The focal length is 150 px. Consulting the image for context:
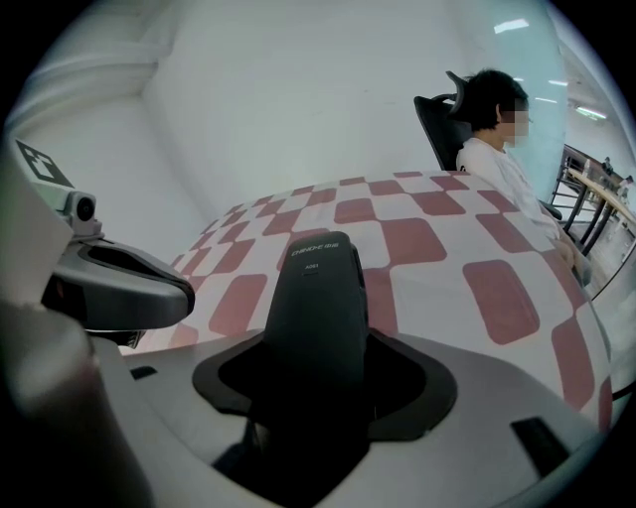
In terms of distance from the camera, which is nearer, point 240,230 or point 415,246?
point 415,246

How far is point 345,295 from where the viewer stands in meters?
0.095

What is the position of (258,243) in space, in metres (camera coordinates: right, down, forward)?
(-0.106, -0.019, 0.248)

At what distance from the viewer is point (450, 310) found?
0.095 metres

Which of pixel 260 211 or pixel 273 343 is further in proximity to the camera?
pixel 260 211

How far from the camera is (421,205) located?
204 millimetres

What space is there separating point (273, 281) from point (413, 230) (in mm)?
184

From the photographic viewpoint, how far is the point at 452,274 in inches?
4.52

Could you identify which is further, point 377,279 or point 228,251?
point 228,251

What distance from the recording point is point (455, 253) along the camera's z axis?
0.128 m

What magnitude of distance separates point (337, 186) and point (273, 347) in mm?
361

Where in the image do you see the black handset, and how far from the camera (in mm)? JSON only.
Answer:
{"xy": [317, 299], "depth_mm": 96}

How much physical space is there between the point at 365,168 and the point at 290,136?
1.543 ft

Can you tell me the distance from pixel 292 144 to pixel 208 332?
3.142ft

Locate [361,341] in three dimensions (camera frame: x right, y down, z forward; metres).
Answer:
(0.022, 0.048, 0.074)

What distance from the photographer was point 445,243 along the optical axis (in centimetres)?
14.2

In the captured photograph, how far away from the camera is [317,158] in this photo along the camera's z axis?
795mm

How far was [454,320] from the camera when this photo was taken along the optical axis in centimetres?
8.8
